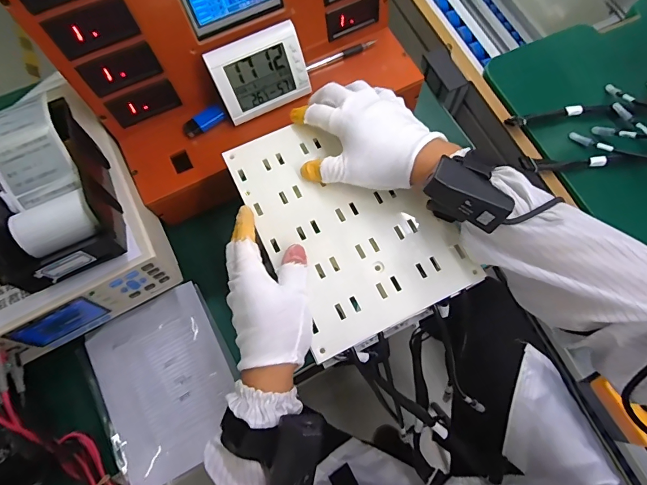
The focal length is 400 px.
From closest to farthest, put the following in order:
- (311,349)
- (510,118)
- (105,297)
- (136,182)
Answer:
1. (311,349)
2. (105,297)
3. (136,182)
4. (510,118)

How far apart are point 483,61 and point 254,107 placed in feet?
1.276

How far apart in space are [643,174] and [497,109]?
0.213 meters

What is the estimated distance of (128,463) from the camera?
0.477m

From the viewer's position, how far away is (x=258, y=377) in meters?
0.332

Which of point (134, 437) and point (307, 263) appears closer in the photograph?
point (307, 263)

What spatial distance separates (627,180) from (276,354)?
530 mm

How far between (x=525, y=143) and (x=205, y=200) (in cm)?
47.0

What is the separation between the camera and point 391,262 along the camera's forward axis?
0.377m

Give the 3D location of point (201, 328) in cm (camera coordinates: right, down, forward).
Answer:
(-15.9, 11.2, 53.3)

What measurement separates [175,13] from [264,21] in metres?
0.104

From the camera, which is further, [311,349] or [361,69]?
[361,69]

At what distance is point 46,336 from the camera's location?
44.9 cm

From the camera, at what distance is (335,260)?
37.9 centimetres

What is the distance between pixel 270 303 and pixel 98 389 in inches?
12.23

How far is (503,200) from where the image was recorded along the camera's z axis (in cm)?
30.7

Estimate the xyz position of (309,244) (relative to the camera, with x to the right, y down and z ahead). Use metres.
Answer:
(-0.013, 0.002, 0.386)

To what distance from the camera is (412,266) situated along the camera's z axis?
1.230 feet

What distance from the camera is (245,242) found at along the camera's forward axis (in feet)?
1.203

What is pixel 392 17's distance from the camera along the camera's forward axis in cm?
71.9

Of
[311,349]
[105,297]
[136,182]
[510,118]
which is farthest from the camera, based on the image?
[510,118]

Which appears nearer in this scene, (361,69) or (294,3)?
(294,3)

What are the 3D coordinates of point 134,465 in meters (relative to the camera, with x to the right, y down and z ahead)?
(-0.217, 0.257, 0.477)
